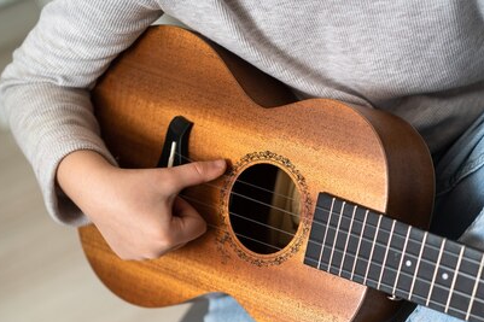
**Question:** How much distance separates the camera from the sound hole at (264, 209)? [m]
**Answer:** 0.862 m

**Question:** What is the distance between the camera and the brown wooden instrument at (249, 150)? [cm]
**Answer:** 82.2 cm

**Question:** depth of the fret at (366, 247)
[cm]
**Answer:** 74.8 cm

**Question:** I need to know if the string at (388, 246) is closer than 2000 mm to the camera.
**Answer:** Yep

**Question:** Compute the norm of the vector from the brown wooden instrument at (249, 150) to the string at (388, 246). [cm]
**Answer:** 14.7 cm

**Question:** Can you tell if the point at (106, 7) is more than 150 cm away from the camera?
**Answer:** Nope

